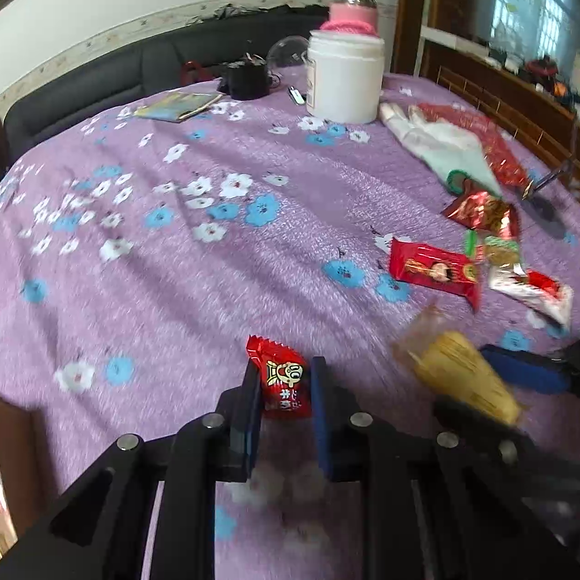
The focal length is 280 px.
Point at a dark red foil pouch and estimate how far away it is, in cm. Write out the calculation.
Position in the image: (285, 373)
Endpoints: (271, 341), (295, 418)
Span in the image = sqrt((295 - 271)^2 + (418 - 341)^2) = 81 px
Actual span ≈ 3.5 cm
Depth = focal length * actual span / span in the image = 280 * 3.5 / 81 = 12.1 cm
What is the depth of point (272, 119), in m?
0.27
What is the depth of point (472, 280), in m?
0.14
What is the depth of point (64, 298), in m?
0.15
